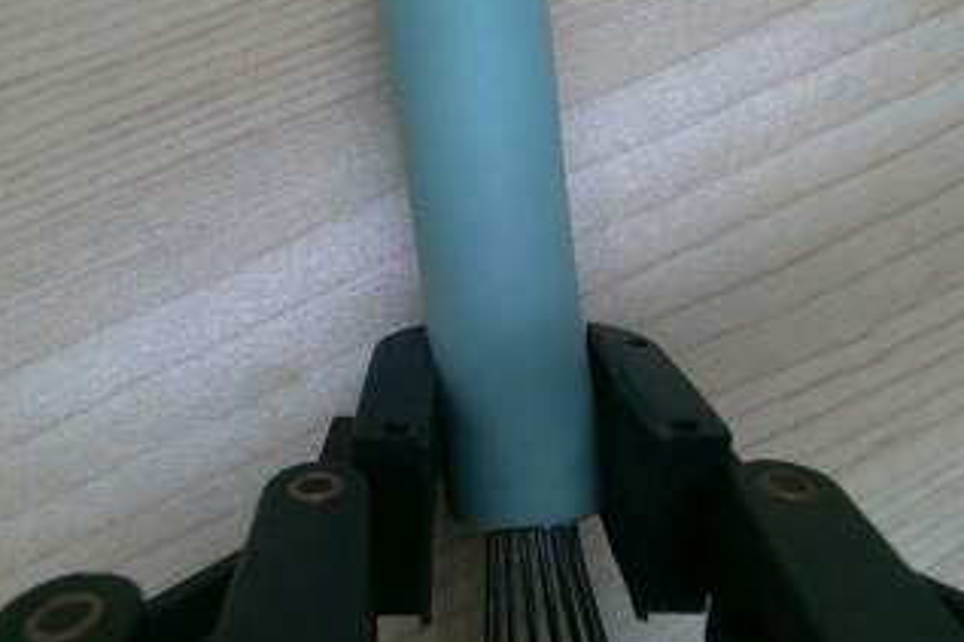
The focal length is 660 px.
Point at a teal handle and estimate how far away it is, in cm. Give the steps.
Pixel: (469, 31)
Edges: (421, 257), (569, 239)
Size in the image = sqrt((569 - 421)^2 + (257 - 239)^2) = 149 px
Physical size: about 1.8 cm
Distance from the camera = focal length * physical size / size in the image = 660 * 1.8 / 149 = 8.0 cm
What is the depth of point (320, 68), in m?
0.109
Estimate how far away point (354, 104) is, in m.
0.109
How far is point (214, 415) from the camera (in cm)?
10.9
